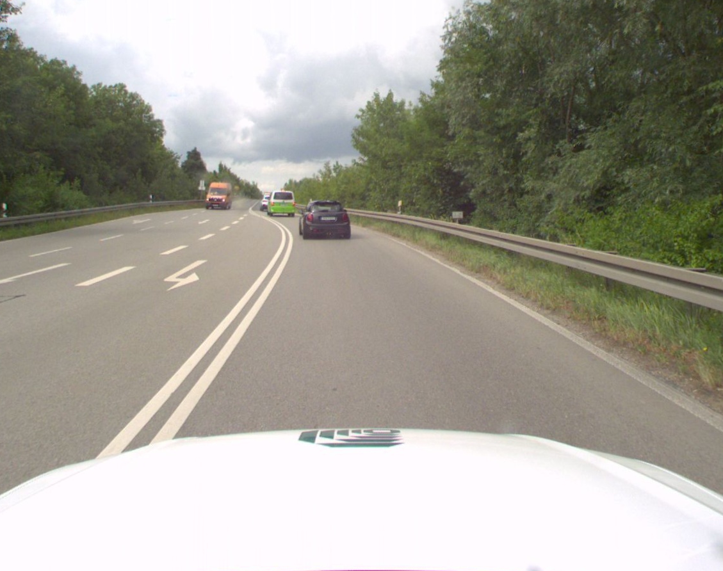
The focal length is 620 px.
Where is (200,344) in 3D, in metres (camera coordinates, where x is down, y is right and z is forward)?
(0.57, -1.66, 6.45)

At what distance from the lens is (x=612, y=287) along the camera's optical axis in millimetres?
8193

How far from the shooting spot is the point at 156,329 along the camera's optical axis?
7.14 metres

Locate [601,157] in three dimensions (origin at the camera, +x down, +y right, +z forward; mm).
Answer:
(-2994, 5616, 14499)

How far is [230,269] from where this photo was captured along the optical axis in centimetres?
1320

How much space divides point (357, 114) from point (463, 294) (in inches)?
1331

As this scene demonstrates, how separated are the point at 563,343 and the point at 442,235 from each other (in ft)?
42.0

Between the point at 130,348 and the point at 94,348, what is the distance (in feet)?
1.21

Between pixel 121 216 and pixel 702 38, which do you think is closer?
pixel 702 38

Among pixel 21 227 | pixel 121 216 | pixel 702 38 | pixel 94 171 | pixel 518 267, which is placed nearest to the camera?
pixel 518 267

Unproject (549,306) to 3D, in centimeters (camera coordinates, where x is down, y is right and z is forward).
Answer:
(24, 242, 827)

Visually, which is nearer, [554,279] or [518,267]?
[554,279]

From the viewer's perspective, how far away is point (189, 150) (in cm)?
7472

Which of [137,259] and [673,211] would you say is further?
[137,259]

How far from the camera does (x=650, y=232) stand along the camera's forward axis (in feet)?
37.3

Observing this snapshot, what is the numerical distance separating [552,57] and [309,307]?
49.7 ft

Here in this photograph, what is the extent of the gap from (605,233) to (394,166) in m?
23.5

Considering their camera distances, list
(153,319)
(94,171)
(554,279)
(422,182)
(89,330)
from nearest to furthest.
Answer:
(89,330), (153,319), (554,279), (422,182), (94,171)

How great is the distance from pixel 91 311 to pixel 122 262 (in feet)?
22.2

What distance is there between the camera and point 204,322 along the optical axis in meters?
7.69

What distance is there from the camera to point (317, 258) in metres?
15.0

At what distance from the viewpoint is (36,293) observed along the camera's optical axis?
10.2 meters

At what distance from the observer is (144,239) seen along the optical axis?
75.5 feet
